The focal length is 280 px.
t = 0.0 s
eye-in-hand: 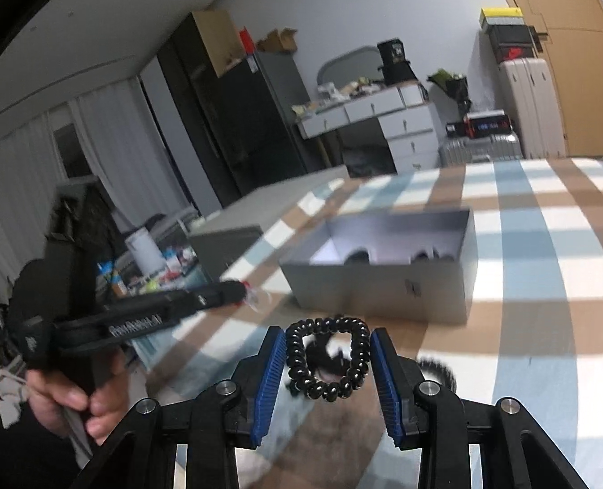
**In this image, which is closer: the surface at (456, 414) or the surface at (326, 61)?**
The surface at (456, 414)

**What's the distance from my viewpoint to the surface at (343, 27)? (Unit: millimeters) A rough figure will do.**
1722 millimeters

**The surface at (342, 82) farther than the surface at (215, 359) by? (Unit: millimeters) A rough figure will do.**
1662 millimeters

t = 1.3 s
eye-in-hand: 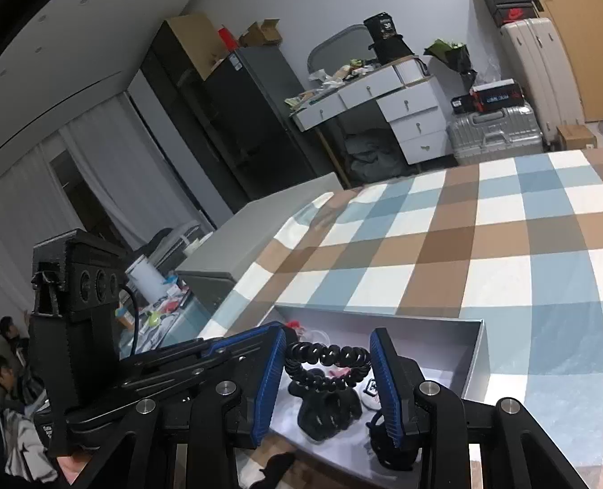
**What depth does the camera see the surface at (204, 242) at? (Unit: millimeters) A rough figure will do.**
825 millimeters

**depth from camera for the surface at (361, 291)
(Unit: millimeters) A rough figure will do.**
299 millimeters

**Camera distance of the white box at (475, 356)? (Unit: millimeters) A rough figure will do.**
103 millimeters

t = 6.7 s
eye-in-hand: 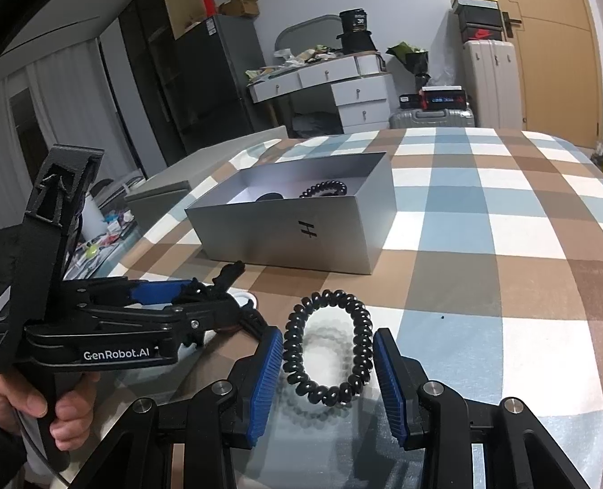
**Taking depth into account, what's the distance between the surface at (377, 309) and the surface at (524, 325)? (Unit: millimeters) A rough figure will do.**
95 millimeters

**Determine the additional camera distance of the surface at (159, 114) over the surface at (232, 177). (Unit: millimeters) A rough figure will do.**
2006 millimeters

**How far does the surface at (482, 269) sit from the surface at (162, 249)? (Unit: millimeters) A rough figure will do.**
389 millimeters

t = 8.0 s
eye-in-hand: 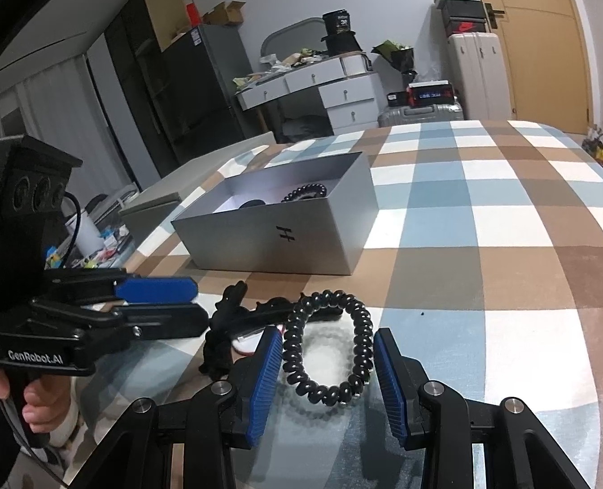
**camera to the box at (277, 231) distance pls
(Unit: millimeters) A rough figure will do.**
205 millimeters

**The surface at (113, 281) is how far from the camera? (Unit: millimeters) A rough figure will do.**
159 millimeters

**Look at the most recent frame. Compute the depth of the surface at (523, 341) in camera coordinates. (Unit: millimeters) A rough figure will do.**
104 millimeters

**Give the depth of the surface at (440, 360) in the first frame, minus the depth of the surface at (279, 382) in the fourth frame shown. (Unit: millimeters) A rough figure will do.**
28 millimeters

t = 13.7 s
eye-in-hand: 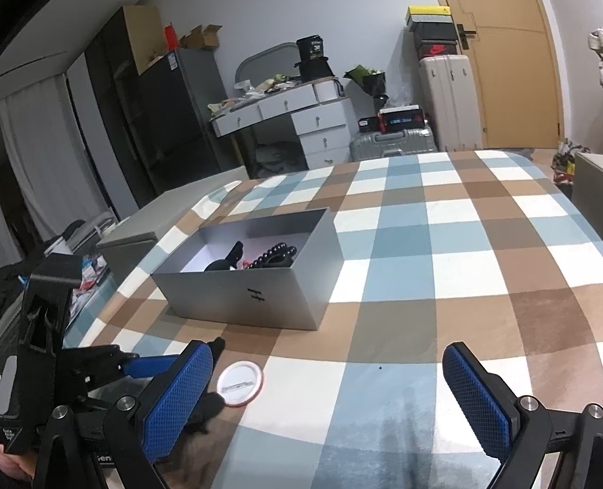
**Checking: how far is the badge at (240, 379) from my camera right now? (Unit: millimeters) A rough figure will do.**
191 millimeters

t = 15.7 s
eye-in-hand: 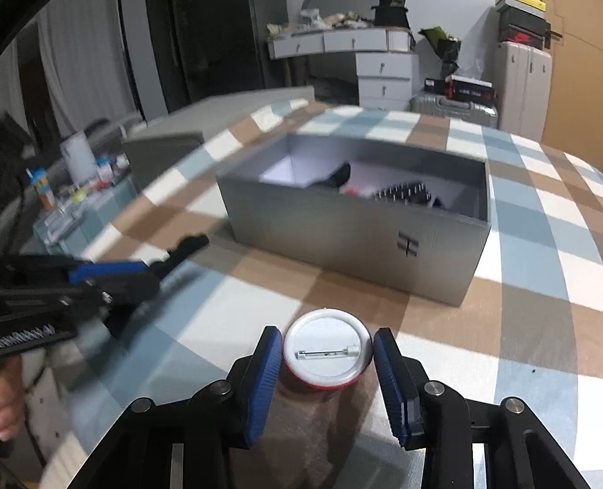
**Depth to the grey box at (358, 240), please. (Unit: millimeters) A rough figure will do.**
161 millimeters

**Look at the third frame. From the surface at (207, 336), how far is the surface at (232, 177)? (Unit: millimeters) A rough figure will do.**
190 millimeters

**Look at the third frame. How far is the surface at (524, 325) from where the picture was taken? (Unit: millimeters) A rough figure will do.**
117 millimeters

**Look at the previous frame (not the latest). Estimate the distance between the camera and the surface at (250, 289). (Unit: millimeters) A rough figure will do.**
215 millimeters

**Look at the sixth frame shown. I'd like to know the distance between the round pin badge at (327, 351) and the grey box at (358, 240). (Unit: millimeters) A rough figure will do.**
70 millimeters

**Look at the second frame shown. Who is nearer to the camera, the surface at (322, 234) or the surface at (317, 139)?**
The surface at (322, 234)

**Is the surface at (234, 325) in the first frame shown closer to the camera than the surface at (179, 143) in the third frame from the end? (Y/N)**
Y

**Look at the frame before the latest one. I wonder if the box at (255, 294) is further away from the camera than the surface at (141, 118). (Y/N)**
N

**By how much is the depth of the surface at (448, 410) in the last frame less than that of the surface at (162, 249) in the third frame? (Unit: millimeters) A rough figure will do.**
311 millimeters

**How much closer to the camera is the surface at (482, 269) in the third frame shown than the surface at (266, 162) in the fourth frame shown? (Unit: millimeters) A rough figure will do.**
434 millimeters

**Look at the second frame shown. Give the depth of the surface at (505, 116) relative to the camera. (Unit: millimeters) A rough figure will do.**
886 millimeters

